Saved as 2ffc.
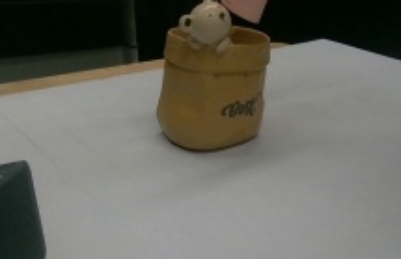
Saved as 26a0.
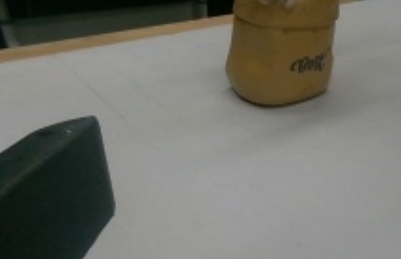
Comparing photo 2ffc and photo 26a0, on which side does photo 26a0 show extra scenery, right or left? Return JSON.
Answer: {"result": "left"}
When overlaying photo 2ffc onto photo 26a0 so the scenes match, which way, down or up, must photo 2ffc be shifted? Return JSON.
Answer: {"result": "up"}
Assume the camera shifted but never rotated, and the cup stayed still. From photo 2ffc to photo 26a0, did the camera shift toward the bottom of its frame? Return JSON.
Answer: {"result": "yes"}
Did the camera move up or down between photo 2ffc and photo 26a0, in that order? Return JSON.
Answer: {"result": "down"}
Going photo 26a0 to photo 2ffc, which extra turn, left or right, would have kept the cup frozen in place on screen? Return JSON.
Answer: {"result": "left"}
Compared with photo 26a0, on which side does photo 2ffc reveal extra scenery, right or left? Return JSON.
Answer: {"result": "right"}
